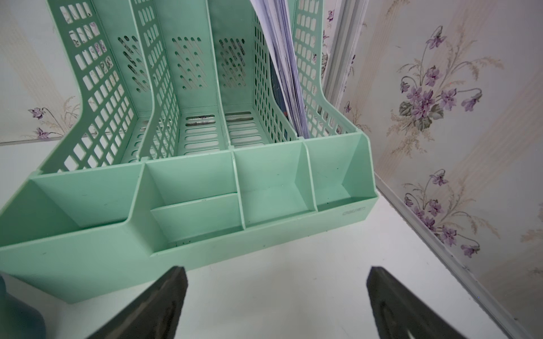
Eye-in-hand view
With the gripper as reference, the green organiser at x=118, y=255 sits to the left.
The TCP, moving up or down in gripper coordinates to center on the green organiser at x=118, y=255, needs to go 3 cm down.
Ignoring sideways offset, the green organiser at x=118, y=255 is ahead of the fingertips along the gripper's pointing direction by 4 cm.
